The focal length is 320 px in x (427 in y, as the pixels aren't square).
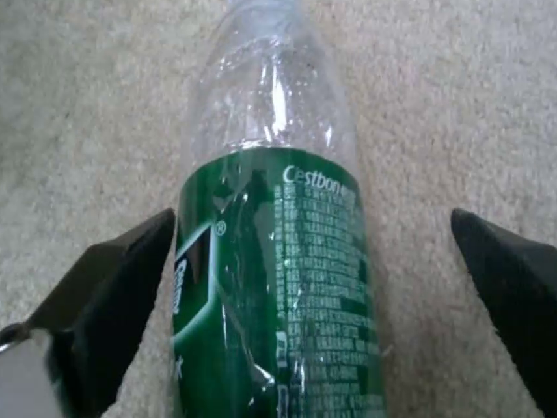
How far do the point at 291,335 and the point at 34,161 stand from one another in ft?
0.502

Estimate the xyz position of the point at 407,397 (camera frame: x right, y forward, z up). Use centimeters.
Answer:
(5.2, 12.5, -5.7)

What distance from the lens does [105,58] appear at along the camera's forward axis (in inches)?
7.14

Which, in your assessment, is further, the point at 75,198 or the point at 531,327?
the point at 75,198

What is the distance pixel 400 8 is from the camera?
186mm

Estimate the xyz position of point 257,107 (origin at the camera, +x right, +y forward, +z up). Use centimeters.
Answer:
(-0.8, 11.5, 2.8)

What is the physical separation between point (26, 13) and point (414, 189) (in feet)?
0.776

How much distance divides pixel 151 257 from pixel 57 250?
0.246 feet

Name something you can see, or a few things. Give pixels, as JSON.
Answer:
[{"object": "green label", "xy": [277, 295]}]

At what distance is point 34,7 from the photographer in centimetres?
19.5

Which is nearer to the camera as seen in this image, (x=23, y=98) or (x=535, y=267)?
(x=535, y=267)

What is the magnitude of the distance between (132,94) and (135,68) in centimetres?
1.4

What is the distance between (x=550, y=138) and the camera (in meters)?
0.157

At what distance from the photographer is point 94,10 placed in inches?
7.63

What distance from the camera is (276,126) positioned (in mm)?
111

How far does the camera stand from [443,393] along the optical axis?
12.5cm

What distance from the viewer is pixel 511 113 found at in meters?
0.162

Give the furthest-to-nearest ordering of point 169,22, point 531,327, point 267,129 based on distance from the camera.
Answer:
point 169,22, point 267,129, point 531,327
